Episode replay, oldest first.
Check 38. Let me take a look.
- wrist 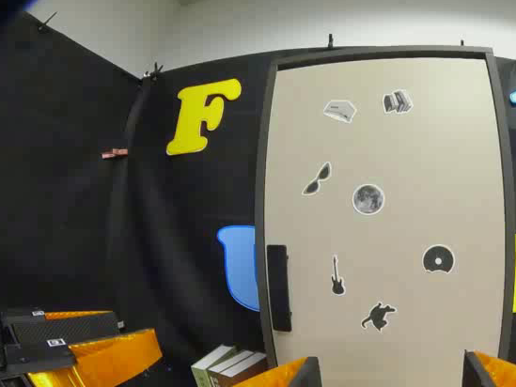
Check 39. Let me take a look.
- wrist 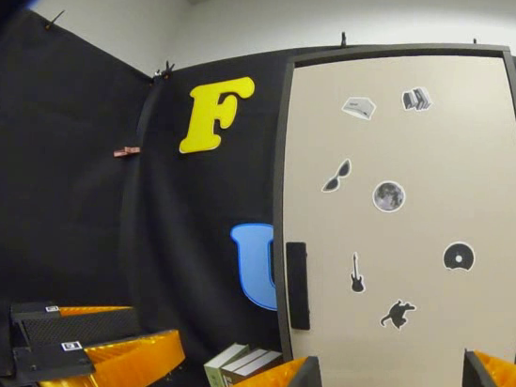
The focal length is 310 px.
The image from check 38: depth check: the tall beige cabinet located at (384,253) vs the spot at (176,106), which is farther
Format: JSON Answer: {"answer": "spot at (176,106)"}
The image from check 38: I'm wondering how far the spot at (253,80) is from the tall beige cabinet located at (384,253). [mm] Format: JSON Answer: {"answer_mm": 874}
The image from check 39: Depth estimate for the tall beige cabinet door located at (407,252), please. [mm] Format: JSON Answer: {"answer_mm": 351}
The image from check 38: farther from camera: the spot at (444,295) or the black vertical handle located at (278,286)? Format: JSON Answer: {"answer": "black vertical handle located at (278,286)"}
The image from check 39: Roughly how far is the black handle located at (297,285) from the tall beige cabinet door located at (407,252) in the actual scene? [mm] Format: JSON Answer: {"answer_mm": 161}
